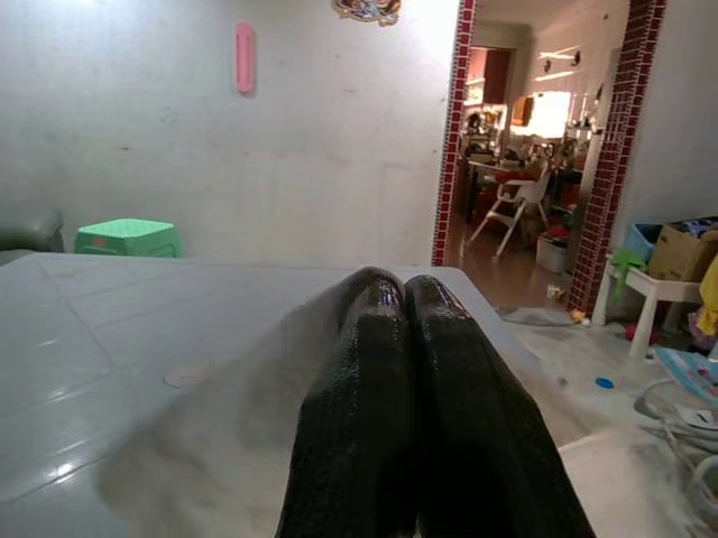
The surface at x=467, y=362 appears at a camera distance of 65 mm.
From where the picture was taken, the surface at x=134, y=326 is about 555 mm away.
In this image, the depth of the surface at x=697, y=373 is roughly 1405 mm.
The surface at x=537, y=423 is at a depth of 62 mm.
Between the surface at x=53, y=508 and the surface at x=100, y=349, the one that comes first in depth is the surface at x=53, y=508.
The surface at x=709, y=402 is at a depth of 1224 mm.
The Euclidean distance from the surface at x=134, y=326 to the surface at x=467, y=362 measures 572 mm.
